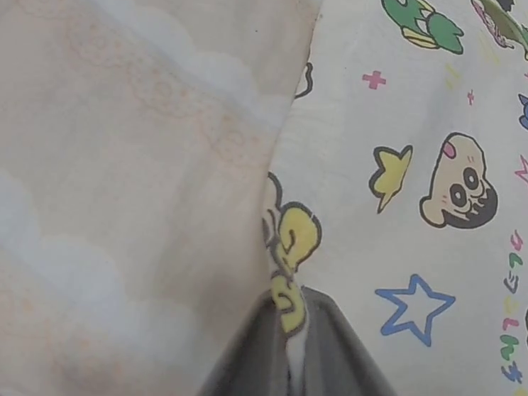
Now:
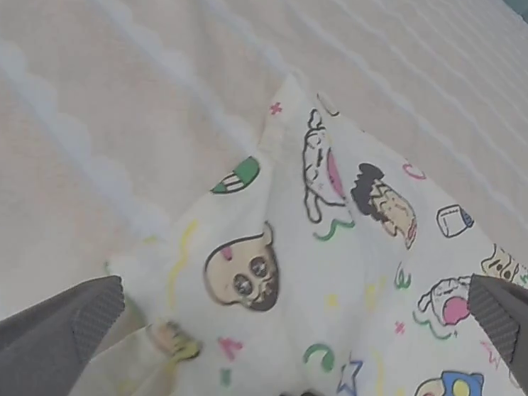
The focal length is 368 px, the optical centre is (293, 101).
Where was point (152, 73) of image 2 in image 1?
out of view
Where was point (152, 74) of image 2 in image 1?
out of view
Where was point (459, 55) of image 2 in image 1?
out of view
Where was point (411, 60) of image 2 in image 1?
out of view
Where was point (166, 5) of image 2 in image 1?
out of view
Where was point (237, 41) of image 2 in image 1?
out of view
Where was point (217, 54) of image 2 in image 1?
out of view
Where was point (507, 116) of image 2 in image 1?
out of view
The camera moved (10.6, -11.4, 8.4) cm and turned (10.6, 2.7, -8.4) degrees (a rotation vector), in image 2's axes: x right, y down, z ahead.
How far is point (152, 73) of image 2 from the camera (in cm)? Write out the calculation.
Same point in image 1: out of view, so can't triangulate
Depth by eye ≈ 21.0 cm
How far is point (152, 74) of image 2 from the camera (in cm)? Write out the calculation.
Same point in image 1: out of view, so can't triangulate
Depth by eye ≈ 20.9 cm
